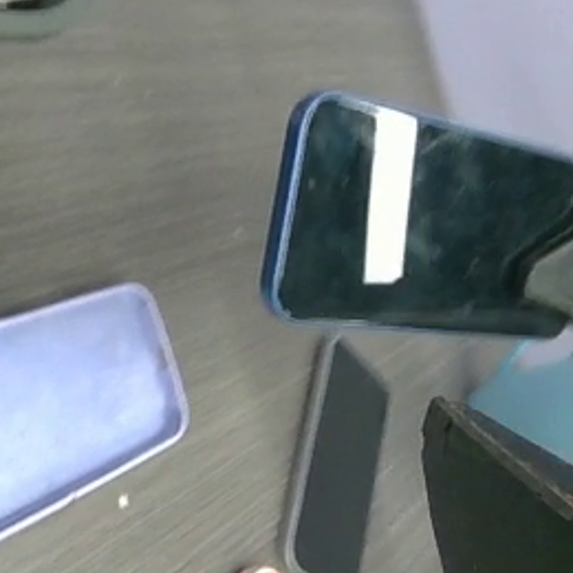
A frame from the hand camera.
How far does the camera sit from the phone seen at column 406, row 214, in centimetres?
27.9 centimetres

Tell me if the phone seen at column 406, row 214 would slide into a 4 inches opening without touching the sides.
yep

